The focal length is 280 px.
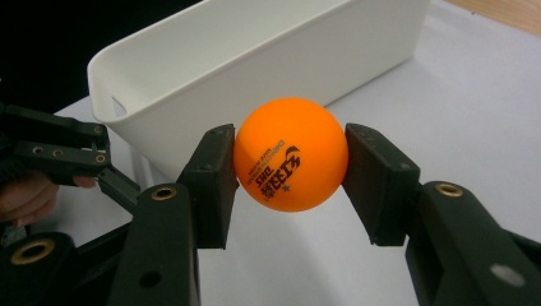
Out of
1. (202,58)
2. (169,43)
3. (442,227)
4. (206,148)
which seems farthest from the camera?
(202,58)

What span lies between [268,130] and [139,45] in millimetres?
200

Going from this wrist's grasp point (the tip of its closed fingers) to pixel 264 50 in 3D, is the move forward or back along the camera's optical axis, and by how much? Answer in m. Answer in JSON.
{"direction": "forward", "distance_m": 0.072}

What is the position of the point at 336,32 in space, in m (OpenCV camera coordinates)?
(0.048, -0.088, 0.202)

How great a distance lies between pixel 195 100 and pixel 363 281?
0.158 m

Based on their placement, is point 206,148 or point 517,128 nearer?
point 206,148

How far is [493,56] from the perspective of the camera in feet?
0.842

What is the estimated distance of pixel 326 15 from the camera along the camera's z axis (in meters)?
0.188

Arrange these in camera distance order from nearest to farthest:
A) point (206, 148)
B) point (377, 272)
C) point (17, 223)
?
point (206, 148) → point (377, 272) → point (17, 223)

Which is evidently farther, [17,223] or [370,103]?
[370,103]

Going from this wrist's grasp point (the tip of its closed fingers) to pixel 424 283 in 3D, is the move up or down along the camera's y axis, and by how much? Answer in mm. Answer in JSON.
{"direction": "down", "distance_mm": 26}

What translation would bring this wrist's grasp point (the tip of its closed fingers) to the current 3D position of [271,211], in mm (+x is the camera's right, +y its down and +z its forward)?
(-8, 39, 103)

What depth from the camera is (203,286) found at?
19.3cm

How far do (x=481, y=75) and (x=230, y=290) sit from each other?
0.277 m

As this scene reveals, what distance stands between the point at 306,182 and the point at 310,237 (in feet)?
0.396

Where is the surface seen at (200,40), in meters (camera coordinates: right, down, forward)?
(-0.064, -0.104, 0.255)

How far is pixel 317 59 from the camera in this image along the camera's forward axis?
0.212 meters

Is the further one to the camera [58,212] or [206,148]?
[58,212]

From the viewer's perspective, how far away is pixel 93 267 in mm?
64

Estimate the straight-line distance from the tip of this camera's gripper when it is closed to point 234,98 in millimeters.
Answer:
105

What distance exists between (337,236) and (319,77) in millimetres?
126

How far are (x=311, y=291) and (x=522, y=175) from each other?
164 mm

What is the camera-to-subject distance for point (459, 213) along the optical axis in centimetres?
6.3

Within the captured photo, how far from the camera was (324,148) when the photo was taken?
9.0 cm

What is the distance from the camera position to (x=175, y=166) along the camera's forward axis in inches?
8.57

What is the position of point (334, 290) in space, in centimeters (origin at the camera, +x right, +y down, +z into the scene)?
(4.1, 8.7, 17.4)

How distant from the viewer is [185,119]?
0.627 ft
